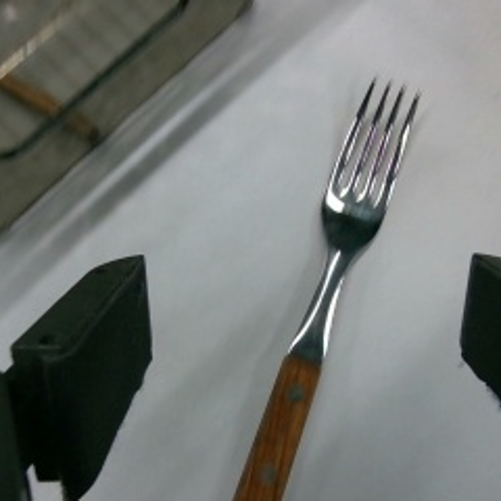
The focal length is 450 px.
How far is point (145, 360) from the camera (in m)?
0.096
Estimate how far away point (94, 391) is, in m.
0.072
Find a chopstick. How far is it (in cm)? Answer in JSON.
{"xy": [30, 94], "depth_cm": 17.5}
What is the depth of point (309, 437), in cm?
15.9
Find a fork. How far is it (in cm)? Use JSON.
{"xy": [362, 182], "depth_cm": 17.6}
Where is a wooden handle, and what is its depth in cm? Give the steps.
Location: (264, 476)
Opposite edges: (260, 426), (299, 439)
Size in the image = sqrt((299 - 260)**2 + (439 - 426)**2) = 41 px
Real size ~ 1.4 cm
Depth = focal length * real size / size in the image = 450 * 1.4 / 41 = 15.4 cm
